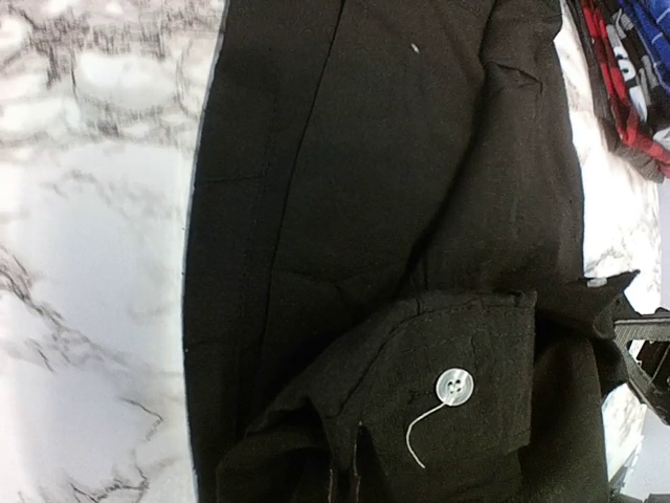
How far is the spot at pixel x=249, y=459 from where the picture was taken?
8.2 centimeters

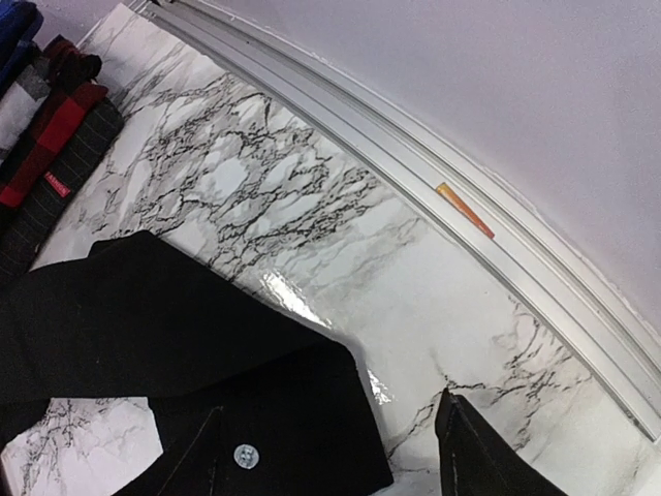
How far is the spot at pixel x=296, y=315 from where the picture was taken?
15.4 centimeters

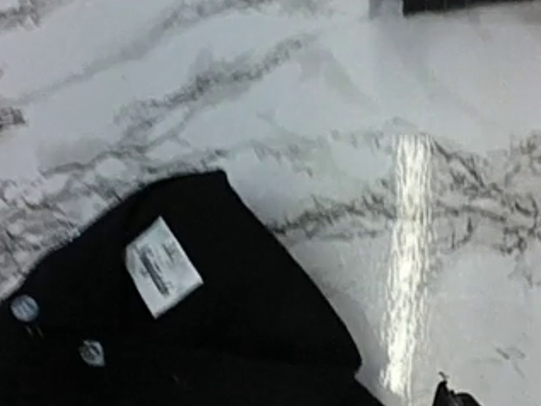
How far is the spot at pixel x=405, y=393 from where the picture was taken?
26.1 centimeters

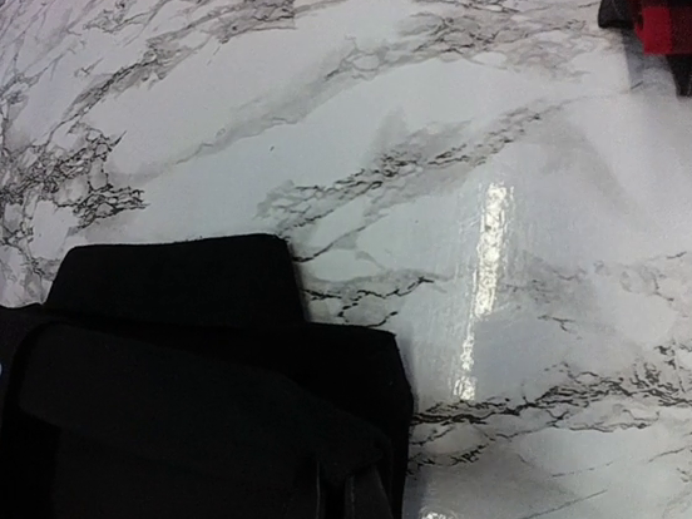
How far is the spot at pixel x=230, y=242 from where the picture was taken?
18.0 centimeters

